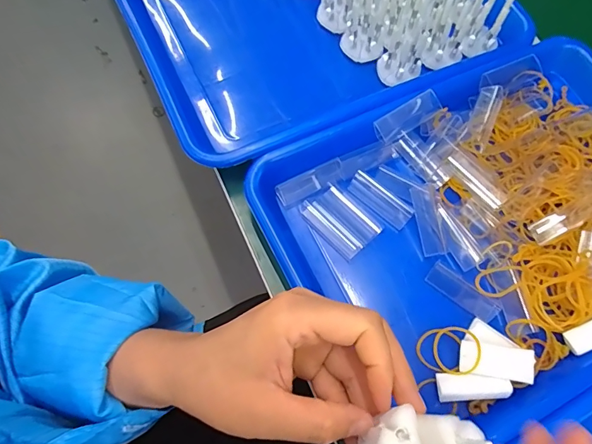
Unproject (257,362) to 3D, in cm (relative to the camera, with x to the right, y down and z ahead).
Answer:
(-1.7, 6.6, 19.6)

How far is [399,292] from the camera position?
0.30 metres

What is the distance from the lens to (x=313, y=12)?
0.41m

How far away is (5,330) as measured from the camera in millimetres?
283

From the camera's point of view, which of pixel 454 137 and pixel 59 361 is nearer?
pixel 59 361

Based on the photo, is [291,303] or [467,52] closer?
[291,303]

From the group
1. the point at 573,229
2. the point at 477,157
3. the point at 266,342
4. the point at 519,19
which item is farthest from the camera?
the point at 519,19

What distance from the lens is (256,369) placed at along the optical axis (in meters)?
0.20

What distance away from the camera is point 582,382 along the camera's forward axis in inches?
9.92

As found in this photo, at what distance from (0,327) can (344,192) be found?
0.812ft

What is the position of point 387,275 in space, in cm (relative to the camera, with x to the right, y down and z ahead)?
(7.1, 4.1, 30.9)

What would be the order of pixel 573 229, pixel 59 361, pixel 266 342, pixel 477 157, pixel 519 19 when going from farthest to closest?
pixel 519 19 → pixel 477 157 → pixel 573 229 → pixel 59 361 → pixel 266 342

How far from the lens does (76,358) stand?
0.25m

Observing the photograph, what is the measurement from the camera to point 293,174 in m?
0.33

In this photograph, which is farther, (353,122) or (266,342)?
(353,122)

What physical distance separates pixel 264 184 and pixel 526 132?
0.23 metres

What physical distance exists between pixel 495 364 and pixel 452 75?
0.773ft

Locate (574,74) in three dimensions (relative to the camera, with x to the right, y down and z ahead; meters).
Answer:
(0.253, -0.133, 0.357)

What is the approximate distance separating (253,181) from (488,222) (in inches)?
7.30

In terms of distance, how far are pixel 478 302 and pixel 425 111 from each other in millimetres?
159

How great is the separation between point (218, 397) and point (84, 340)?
0.348 feet

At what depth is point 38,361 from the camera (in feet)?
0.89

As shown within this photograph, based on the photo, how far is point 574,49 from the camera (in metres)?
0.35
